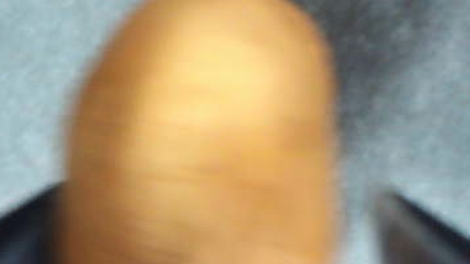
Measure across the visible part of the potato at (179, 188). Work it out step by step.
Actual size ≈ 4.9 cm
Edge pixels: (61, 188), (335, 188)
Apparent size = 335 − 61 = 274 px
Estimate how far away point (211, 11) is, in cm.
10.4
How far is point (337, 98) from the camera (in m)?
0.149
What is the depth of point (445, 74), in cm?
14.5
